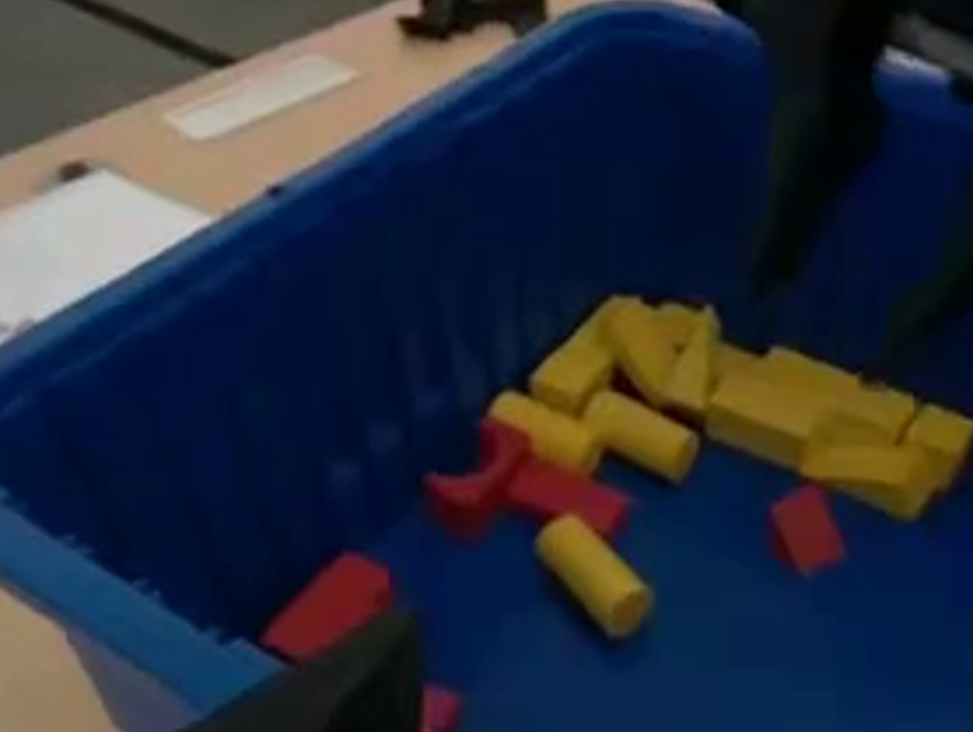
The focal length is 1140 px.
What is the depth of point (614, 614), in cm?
53.8
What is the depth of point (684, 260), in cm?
67.4
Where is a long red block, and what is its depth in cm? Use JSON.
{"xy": [547, 495], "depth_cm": 59.1}
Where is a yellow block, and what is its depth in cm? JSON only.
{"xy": [579, 555], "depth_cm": 55.3}
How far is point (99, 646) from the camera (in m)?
0.305
